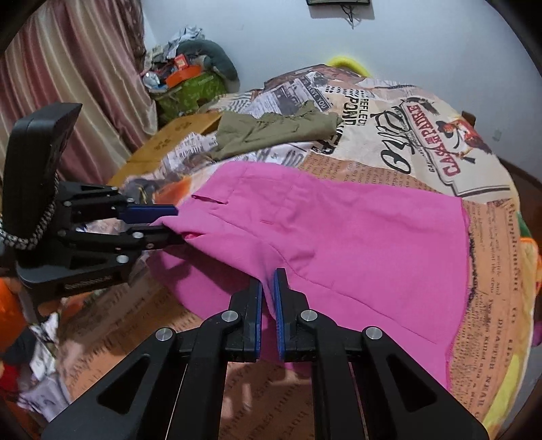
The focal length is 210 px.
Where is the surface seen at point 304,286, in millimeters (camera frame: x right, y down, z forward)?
(33, 51, 166)

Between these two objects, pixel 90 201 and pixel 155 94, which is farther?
pixel 155 94

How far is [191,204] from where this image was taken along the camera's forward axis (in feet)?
0.76

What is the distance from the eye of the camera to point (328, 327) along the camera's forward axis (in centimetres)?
7.2

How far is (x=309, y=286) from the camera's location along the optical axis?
0.547 feet

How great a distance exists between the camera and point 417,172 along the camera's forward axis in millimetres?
266

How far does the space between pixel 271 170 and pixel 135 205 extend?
15.7cm

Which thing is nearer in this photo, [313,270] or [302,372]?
[302,372]

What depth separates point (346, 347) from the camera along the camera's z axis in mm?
64

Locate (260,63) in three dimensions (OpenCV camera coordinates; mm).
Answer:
(-32, -1229, 1255)

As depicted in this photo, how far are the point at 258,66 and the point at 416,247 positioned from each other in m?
1.68

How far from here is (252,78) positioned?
54.46 inches

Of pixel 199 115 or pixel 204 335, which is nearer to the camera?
pixel 204 335

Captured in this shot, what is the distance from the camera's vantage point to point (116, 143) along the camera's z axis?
124.8cm

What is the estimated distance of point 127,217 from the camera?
0.16 metres

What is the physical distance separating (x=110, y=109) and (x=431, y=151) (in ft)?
6.37

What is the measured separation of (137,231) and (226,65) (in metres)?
1.70
